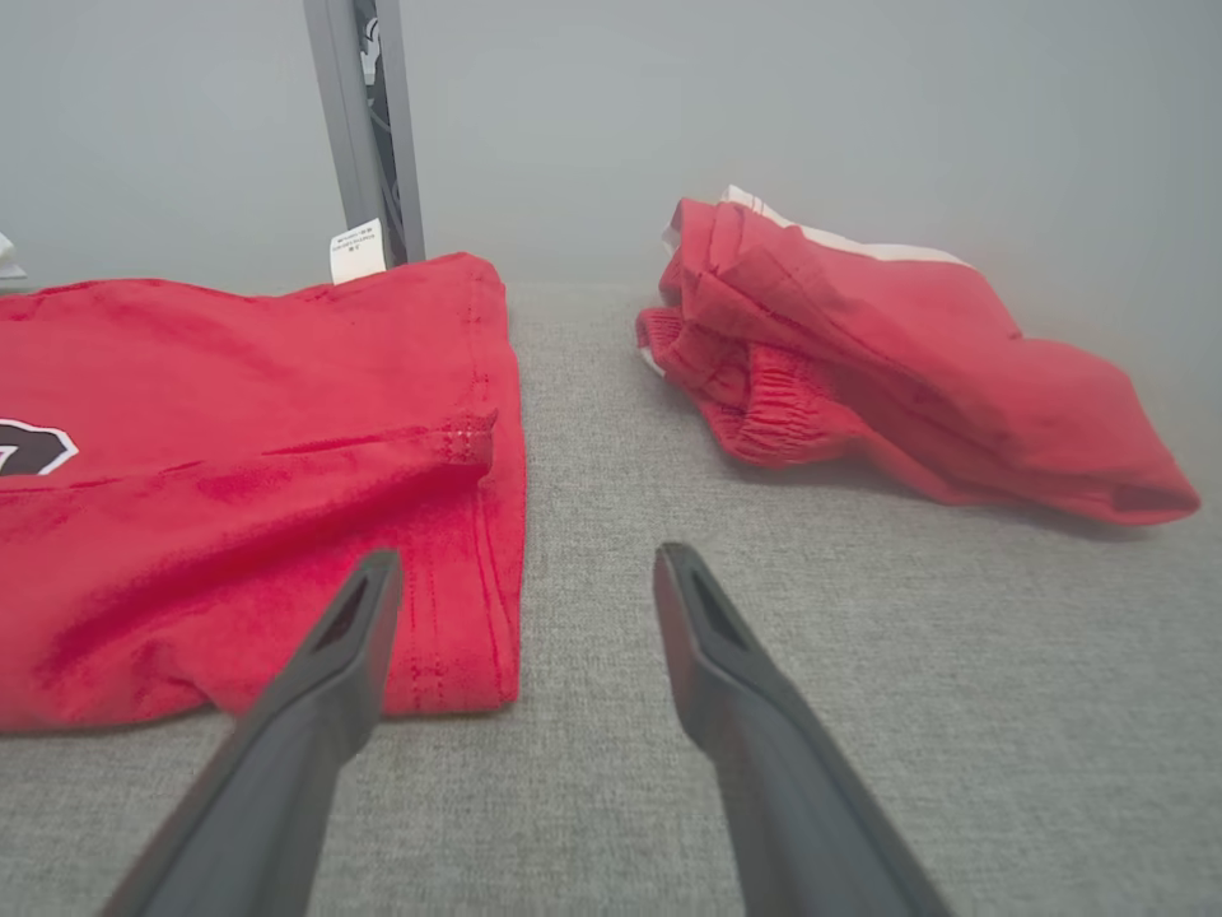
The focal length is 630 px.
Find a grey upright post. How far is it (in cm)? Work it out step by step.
Position in the image: (358, 129)
Opposite edges: (328, 135), (410, 126)
Apparent size = √((410 - 328)² + (135 - 126)²) = 82 px
Real size ≈ 7.0 cm
Distance from the camera = focal length × real size / apparent size = 630 × 7.0 / 82 = 53.8 cm
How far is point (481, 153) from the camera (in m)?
0.533
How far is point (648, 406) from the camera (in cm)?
22.9
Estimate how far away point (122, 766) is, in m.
0.133
